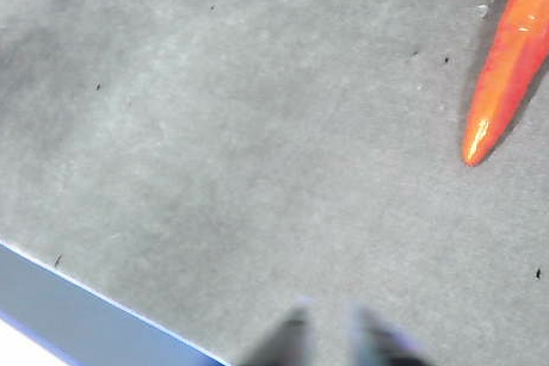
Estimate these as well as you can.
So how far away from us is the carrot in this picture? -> 33.9 cm
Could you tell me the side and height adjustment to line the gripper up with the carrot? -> Right by 13.0 cm, up by 6.9 cm
